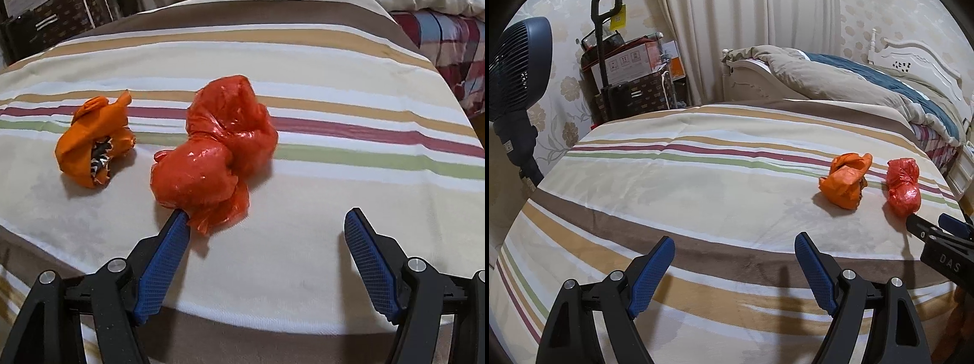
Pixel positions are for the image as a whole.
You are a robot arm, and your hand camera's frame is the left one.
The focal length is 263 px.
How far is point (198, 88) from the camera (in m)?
0.194
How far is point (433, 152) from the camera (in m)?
0.149
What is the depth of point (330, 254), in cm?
11.4
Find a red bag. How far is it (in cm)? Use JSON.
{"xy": [216, 161], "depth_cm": 11.2}
